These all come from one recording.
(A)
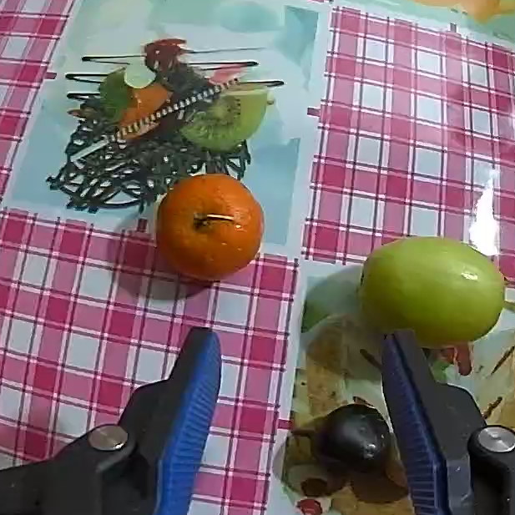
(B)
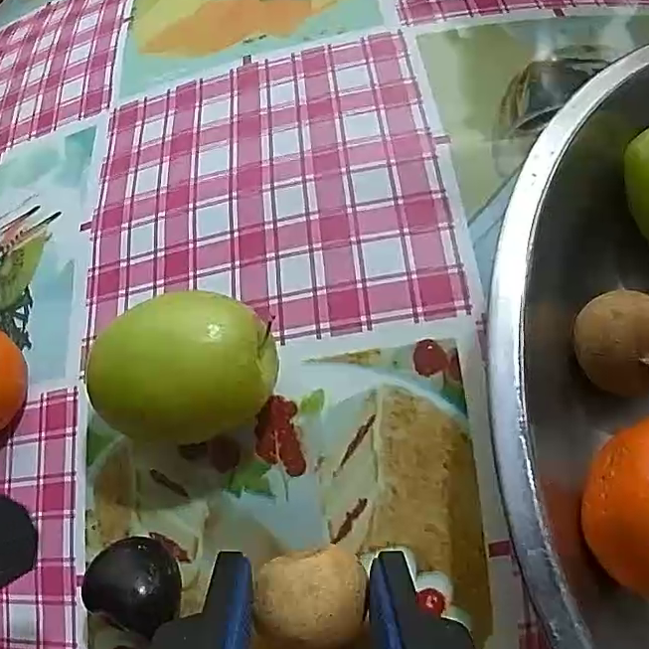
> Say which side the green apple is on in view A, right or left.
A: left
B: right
B
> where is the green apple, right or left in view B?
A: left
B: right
A
